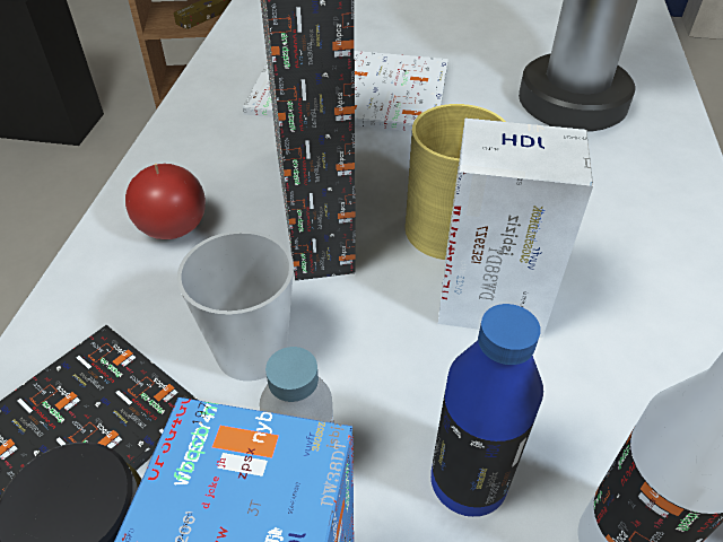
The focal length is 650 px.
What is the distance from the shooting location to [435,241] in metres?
0.591

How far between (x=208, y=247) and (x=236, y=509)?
28.3 centimetres

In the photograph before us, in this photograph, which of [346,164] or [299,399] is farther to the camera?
[346,164]

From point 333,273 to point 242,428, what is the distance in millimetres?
341

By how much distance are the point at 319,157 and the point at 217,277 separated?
0.121 meters

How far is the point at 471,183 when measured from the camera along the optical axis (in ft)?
1.440

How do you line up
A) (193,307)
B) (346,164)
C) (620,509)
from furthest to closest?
(346,164) → (193,307) → (620,509)

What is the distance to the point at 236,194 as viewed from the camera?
668 mm

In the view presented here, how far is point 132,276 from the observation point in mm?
588

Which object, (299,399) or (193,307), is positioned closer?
(299,399)

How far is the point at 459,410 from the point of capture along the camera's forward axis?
1.181 feet

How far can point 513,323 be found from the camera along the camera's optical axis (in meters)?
0.333

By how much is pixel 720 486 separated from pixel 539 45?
72.1cm

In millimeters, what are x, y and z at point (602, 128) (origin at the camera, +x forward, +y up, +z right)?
(745, 164, 277)

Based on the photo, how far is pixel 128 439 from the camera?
1.516 feet

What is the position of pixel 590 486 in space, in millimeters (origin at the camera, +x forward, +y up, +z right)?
(452, -150, 159)

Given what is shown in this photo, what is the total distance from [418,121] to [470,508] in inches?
12.52

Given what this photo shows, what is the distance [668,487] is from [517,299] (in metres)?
0.211

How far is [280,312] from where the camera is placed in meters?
0.462

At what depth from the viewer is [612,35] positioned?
2.267 feet

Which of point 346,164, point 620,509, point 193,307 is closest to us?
point 620,509

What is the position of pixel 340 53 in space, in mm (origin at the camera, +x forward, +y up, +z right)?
(433, 146, -14)
